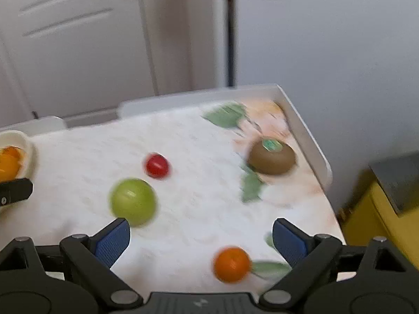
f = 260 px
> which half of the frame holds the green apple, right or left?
left
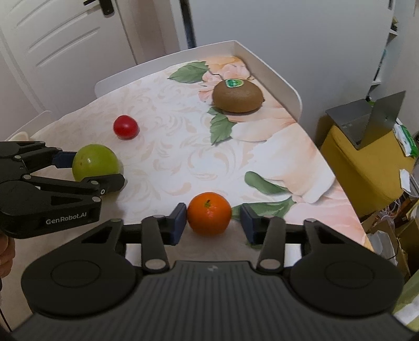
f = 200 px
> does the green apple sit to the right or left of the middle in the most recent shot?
left
